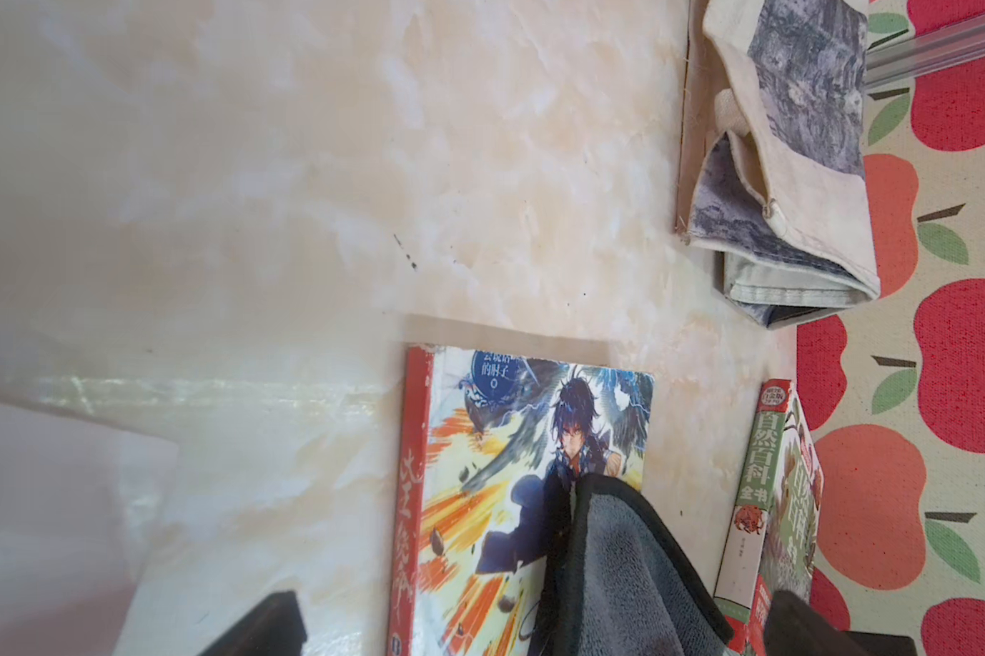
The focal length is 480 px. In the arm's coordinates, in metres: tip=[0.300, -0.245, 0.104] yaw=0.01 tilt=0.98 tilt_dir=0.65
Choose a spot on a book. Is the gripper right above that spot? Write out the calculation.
Book: at (493, 514)
Spot straight below the gripper: (318, 519)
Offset right in the picture ~ 0.063 m
Offset up in the picture ~ -0.010 m
Picture right, in the arm's axes = (cos(yaw), sin(yaw)) = (cos(0.01), sin(0.01)) = (1.000, 0.010)
Picture up, in the arm's axes = (-sin(yaw), cos(yaw)) = (-0.010, 1.000)
Move = offset right * picture right + offset up * picture up = 0.063 * (1.000, 0.010) + (-0.010) * (-0.010, 1.000) = (0.063, -0.009) m
Target = tip + move = (0.300, -0.245) + (0.063, -0.009) = (0.363, -0.254) m
Length of the move = sqrt(0.063**2 + (-0.009)**2) = 0.064 m
Lined up (within 0.02 m)? 0.064 >= 0.02, so no
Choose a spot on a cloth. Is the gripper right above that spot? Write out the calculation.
Cloth: at (629, 589)
Spot straight below the gripper: (318, 519)
Offset right in the picture ~ 0.120 m
Offset up in the picture ~ -0.047 m
Picture right, in the arm's axes = (cos(yaw), sin(yaw)) = (cos(0.01), sin(0.01)) = (1.000, 0.010)
Picture up, in the arm's axes = (-sin(yaw), cos(yaw)) = (-0.010, 1.000)
Move = offset right * picture right + offset up * picture up = 0.120 * (1.000, 0.010) + (-0.047) * (-0.010, 1.000) = (0.120, -0.046) m
Target = tip + move = (0.300, -0.245) + (0.120, -0.046) = (0.420, -0.291) m
Length of the move = sqrt(0.120**2 + (-0.046)**2) = 0.129 m
Lined up (within 0.02 m)? 0.129 >= 0.02, so no
